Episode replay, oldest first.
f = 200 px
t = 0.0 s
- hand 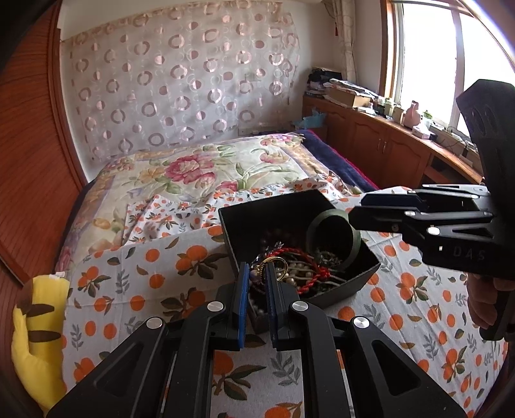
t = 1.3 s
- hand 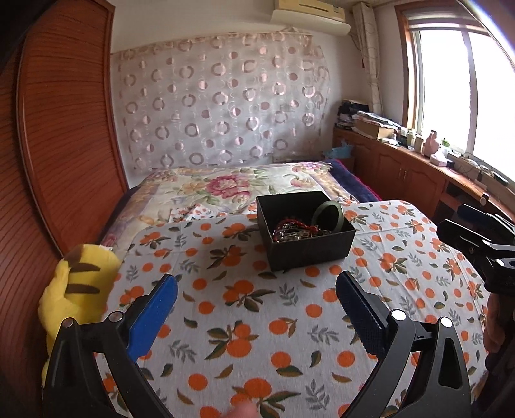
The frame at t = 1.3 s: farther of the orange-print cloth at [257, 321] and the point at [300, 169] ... the point at [300, 169]
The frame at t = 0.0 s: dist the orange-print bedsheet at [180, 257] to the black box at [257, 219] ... 11 cm
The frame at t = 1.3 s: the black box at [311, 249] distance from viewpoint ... 26 cm
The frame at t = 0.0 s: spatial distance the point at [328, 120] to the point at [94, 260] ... 198 cm
